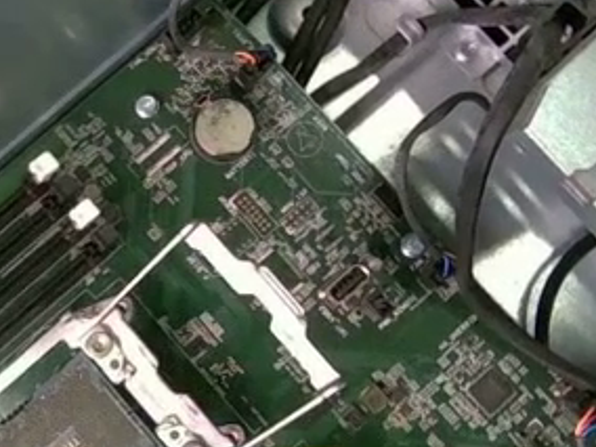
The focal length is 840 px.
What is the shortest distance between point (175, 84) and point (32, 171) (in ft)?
0.19

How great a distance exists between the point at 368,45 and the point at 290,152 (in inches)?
2.16

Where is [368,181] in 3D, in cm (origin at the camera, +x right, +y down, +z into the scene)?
(2.3, -1.4, 28.8)

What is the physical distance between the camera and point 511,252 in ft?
1.00

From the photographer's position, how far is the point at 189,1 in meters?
0.28

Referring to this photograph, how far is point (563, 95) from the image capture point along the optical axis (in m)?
0.21

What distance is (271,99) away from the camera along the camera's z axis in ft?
0.94

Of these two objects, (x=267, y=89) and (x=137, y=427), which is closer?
(x=137, y=427)

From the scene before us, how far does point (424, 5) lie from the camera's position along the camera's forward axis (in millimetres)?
314

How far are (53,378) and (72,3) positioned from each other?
0.12 meters

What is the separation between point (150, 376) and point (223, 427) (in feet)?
0.10

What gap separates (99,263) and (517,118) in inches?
5.37

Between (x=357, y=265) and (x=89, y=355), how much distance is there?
0.303 feet

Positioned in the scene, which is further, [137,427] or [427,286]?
[427,286]

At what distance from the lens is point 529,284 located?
0.30m

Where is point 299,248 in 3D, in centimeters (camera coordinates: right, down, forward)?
(0.0, 0.8, 28.3)

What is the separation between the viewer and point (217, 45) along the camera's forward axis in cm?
28.6

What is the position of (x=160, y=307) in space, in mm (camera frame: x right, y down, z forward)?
(-46, 28, 274)

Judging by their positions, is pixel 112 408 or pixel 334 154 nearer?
pixel 112 408

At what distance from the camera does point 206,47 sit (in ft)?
0.94

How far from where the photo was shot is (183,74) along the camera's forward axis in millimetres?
284
